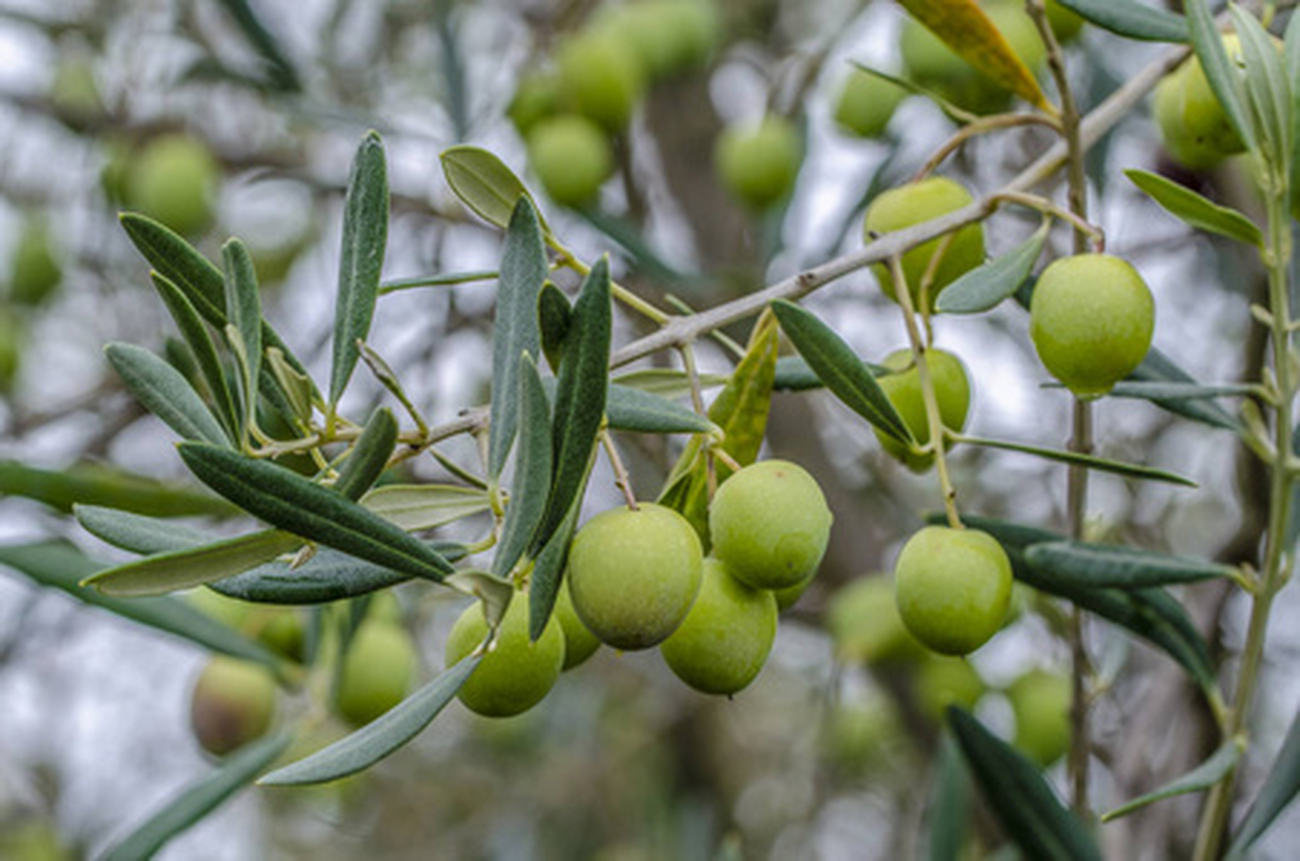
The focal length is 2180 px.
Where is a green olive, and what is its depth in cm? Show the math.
Location: (1091, 322)
Edges: (1091, 256), (1091, 397)
Span in pixels = 397 − 256 = 141 px
Actual span ≈ 2.2 cm
Distance from the camera = focal length × actual span ÷ span in pixels = 2180 × 2.2 ÷ 141 = 34.0 cm
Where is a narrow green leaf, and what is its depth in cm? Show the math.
Location: (578, 397)
Edges: (540, 546), (604, 259)
Span in pixels = √((604 − 540)² + (546 − 259)²) = 294 px
Actual span ≈ 4.1 cm
Distance from the camera = focal length × actual span ÷ span in pixels = 2180 × 4.1 ÷ 294 = 30.4 cm
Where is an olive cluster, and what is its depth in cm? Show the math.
Location: (661, 592)
Edges: (460, 693), (830, 518)
Span in pixels = √((830 − 460)² + (693 − 518)²) = 409 px
Actual span ≈ 6.0 cm
Distance from the camera = focal length × actual span ÷ span in pixels = 2180 × 6.0 ÷ 409 = 32.0 cm
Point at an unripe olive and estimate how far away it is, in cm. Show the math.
Location: (635, 575)
Edges: (609, 644), (661, 506)
Span in pixels = √((661 − 609)² + (644 − 506)²) = 147 px
Actual span ≈ 2.1 cm
Distance from the camera = focal length × actual span ÷ span in pixels = 2180 × 2.1 ÷ 147 = 31.1 cm
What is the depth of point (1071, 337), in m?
0.34
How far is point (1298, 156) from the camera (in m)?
0.35
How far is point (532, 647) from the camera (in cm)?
31.7
